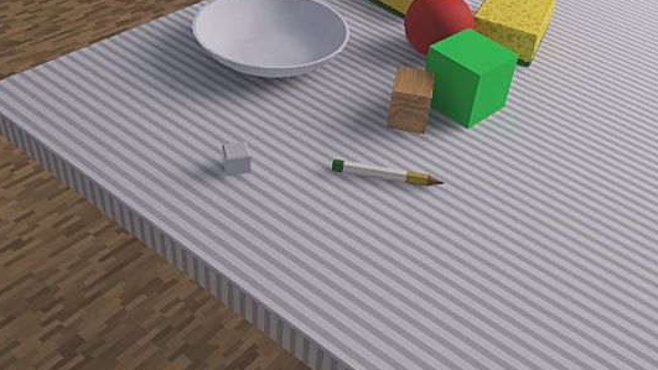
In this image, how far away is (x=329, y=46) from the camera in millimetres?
689

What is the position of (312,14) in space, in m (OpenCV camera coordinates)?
(-0.017, -0.179, 0.719)

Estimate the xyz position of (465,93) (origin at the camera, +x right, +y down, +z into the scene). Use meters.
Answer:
(0.122, -0.082, 0.607)

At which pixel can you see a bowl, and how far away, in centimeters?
[270,32], 71.8 centimeters

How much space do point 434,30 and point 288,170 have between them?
22.1 centimetres

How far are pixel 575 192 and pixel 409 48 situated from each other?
0.25 meters

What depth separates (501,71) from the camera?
0.61 meters

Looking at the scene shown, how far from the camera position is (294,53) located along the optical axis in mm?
691

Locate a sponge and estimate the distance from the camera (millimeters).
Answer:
[514,19], 710 millimeters

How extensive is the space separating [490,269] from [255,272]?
0.548 ft

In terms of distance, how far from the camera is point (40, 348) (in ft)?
4.49

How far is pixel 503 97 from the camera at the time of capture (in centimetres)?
64.2

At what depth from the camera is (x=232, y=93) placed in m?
0.64

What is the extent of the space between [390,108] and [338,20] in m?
0.14

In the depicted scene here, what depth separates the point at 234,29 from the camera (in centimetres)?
70.8

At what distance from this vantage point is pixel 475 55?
0.61m

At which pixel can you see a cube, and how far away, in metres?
(470,77), 0.594 metres
